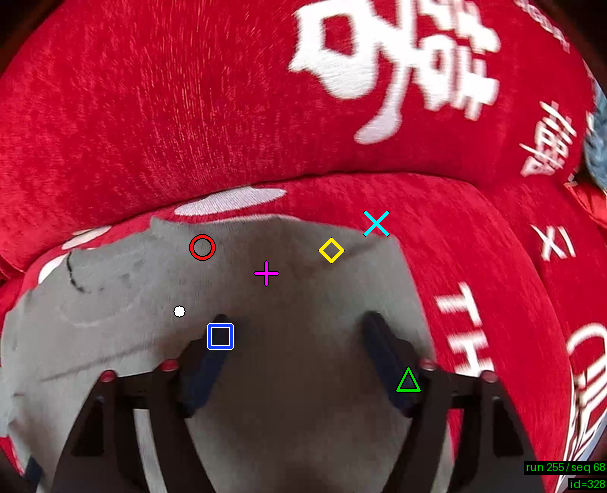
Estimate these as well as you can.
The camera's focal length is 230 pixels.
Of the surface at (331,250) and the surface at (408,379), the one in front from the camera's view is the surface at (408,379).
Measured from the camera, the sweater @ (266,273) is 13.3cm away.
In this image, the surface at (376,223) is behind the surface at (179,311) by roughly 4.5cm.
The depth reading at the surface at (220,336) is 9.4cm.
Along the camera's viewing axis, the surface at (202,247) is 14.6cm out.
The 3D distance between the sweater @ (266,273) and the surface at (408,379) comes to 9.4cm.
